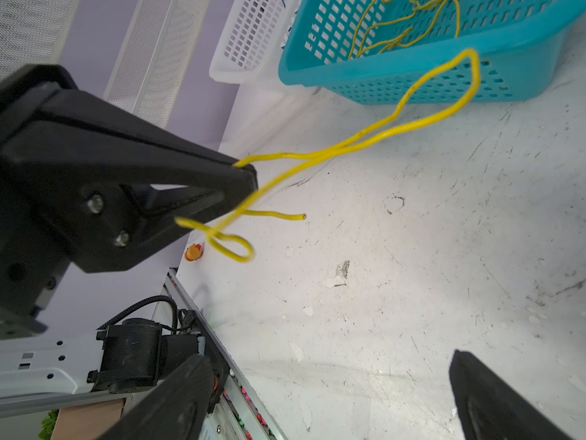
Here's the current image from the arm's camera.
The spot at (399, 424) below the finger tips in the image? yes
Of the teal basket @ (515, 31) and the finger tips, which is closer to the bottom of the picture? the finger tips
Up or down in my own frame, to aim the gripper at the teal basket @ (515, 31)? up
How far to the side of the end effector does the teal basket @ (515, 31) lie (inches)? 3.6 in to the right
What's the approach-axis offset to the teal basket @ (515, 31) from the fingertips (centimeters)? about 8.2 cm
